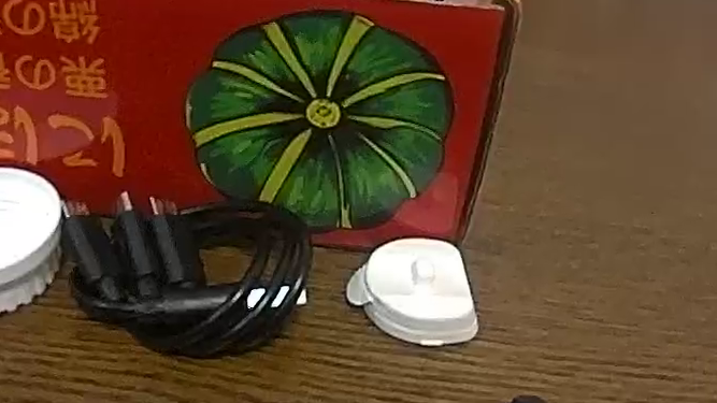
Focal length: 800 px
[INFO] the green pumpkin at [325, 113] depth: 17cm.
[INFO] true width of the green pumpkin at [325, 113]: 6cm.
